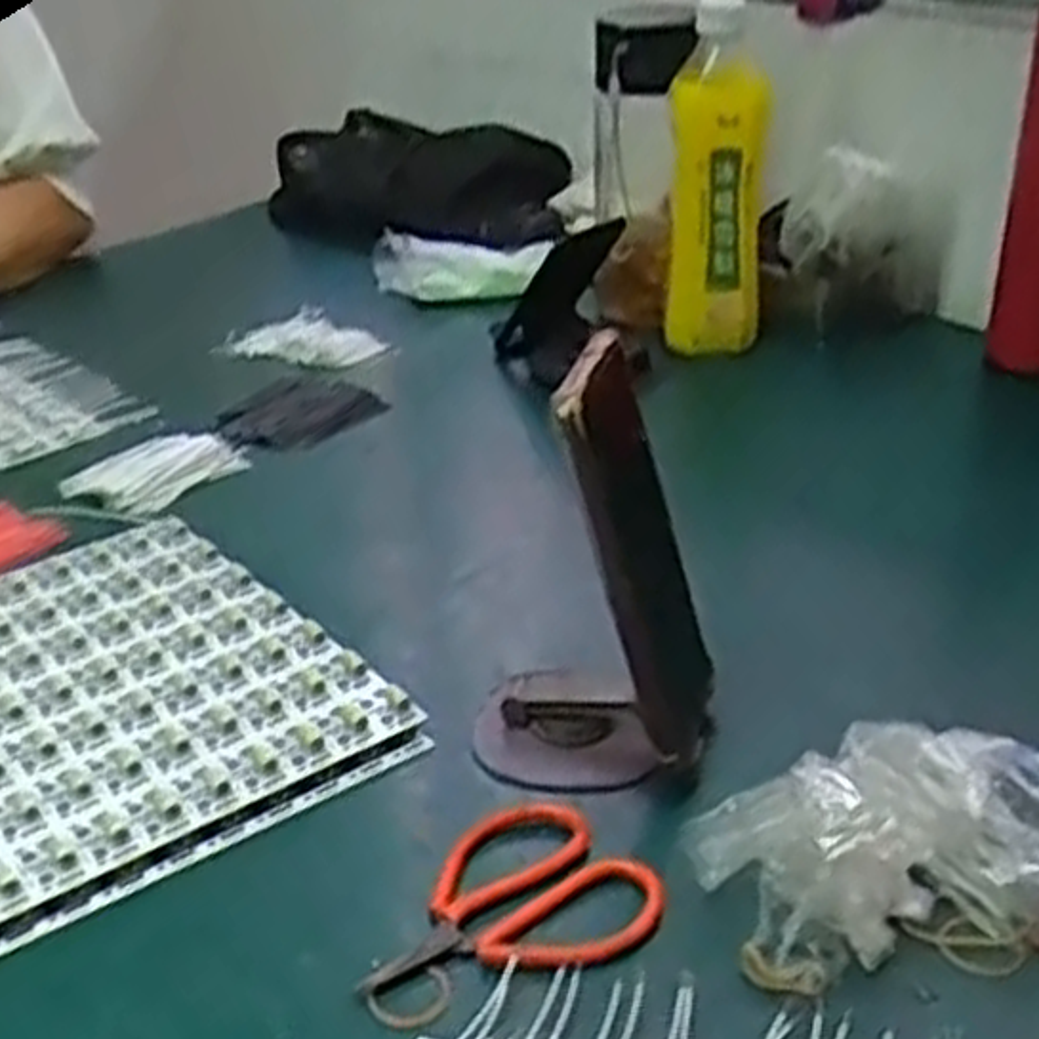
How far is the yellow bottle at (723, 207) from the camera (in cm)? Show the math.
Endpoints: (723, 59), (713, 355)
Physical size ≈ 18.3 cm
Apparent size = √((723 - 713)² + (355 - 59)²) = 296 px
Focal length ≈ 1410 px
Depth = focal length · physical size / apparent size = 1410 · 18.3 / 296 = 87.2 cm
